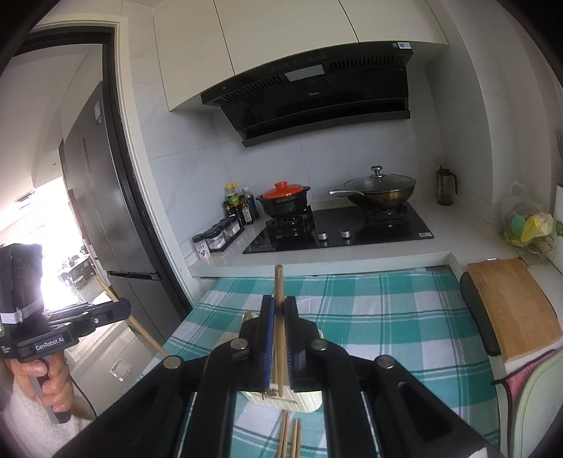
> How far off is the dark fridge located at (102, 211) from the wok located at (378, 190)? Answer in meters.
Approximately 1.374 metres
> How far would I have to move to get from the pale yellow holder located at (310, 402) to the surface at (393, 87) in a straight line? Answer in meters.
Approximately 1.115 metres
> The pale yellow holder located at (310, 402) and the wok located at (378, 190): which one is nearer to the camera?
The pale yellow holder
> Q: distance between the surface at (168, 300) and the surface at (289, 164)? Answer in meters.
Approximately 0.984 metres
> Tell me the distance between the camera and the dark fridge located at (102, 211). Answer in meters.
Approximately 0.924 metres
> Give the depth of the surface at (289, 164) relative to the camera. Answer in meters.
Approximately 1.148 metres
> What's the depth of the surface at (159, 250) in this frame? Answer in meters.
Approximately 0.827 metres
